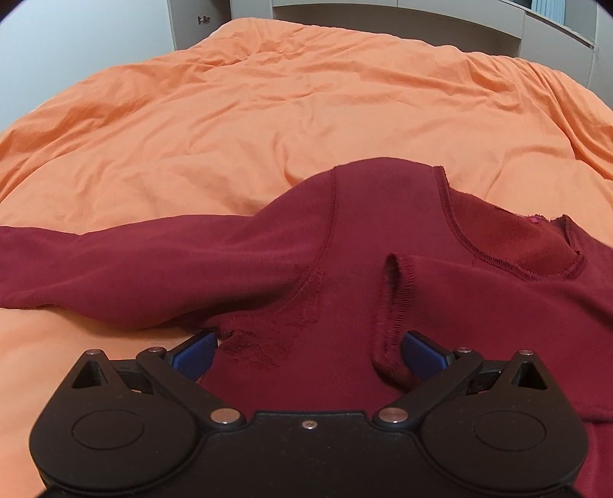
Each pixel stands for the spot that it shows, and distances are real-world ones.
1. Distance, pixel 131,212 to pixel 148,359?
258 mm.
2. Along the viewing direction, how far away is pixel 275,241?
212 mm.
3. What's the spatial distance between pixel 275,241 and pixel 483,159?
329 mm.
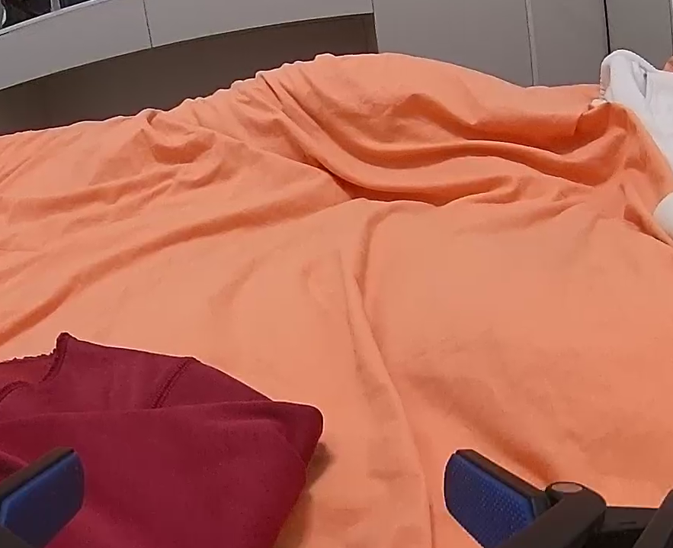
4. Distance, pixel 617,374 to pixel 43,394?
324 mm.
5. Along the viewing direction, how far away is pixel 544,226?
469 mm.
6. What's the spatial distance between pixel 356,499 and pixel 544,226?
318 mm.
